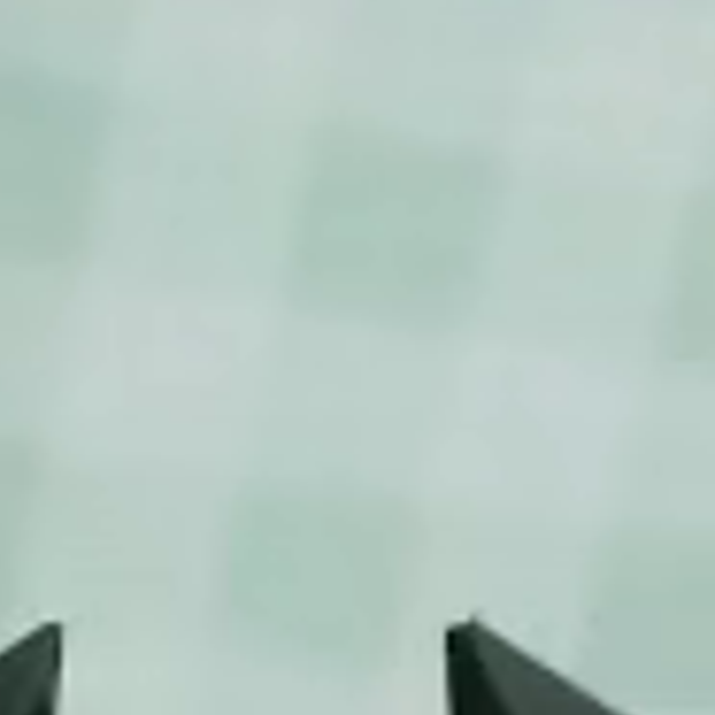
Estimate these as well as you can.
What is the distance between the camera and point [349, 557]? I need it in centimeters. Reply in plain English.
The camera is separated from point [349, 557] by 37.3 cm.
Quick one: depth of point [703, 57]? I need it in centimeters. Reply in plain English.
As far as I can tell, point [703, 57] is 37.0 cm from the camera.
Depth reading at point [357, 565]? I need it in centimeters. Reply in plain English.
In camera coordinates, point [357, 565] has a depth of 37.4 cm.
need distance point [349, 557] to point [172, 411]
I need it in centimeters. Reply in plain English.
Taking depth into account, point [349, 557] and point [172, 411] are 5.0 cm apart.
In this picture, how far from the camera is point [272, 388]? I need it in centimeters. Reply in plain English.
Relative to the camera, point [272, 388] sits at a depth of 36.3 cm.
